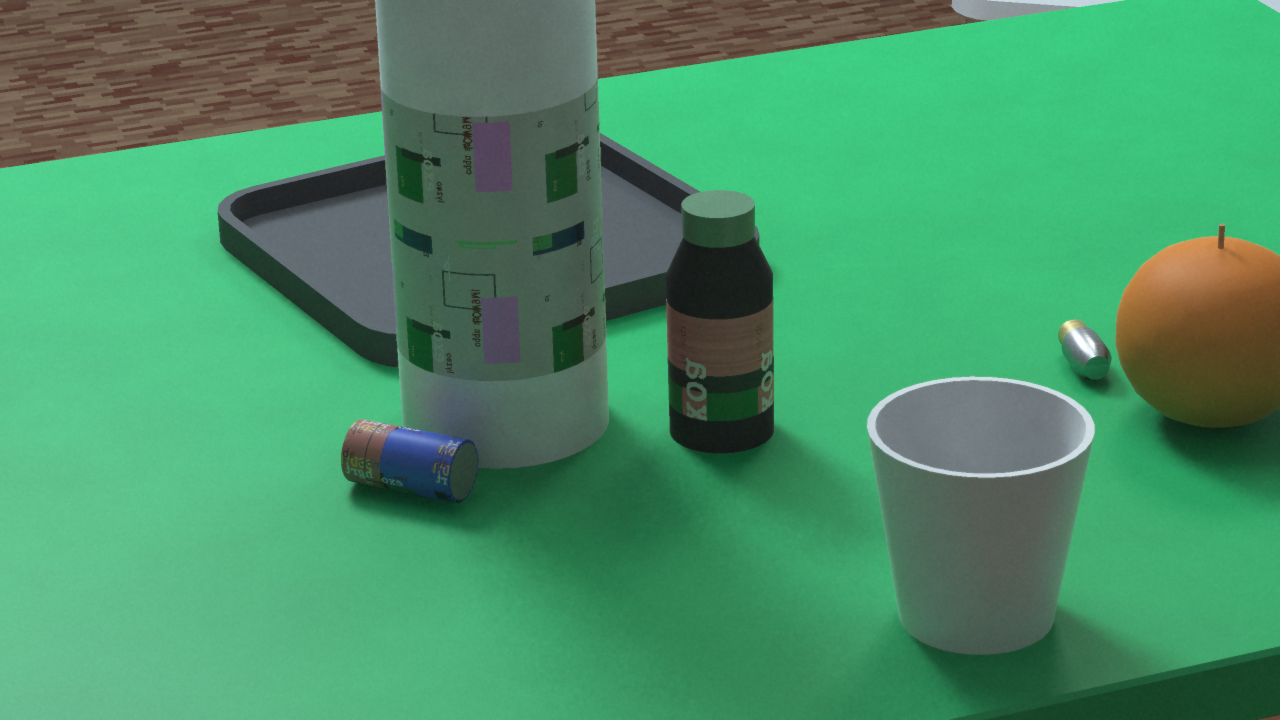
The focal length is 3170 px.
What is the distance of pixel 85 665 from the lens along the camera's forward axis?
46.21 inches

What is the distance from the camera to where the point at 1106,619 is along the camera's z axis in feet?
3.888

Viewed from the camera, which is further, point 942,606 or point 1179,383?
point 1179,383

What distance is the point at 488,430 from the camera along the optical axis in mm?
1303

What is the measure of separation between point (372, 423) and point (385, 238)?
0.817 feet

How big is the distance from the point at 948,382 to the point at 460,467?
0.688ft

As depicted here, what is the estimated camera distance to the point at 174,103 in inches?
149.70

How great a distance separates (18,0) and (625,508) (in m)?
3.053

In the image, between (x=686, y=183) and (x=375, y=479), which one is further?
(x=686, y=183)

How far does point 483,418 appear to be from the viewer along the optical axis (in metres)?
1.301

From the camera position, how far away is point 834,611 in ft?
3.923

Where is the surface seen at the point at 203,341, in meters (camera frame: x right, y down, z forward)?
(-0.197, -0.008, 1.431)

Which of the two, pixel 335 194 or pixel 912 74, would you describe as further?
pixel 912 74

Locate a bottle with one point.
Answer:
[720, 328]

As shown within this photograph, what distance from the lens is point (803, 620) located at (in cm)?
119.0

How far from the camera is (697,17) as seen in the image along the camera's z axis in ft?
13.248

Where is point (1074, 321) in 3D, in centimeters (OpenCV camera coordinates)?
(19.0, -1.7, 139.0)

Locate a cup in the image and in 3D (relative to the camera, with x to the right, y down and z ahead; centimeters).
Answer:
(979, 526), at (12.1, 5.9, 113.1)

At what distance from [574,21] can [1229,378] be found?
0.302 meters
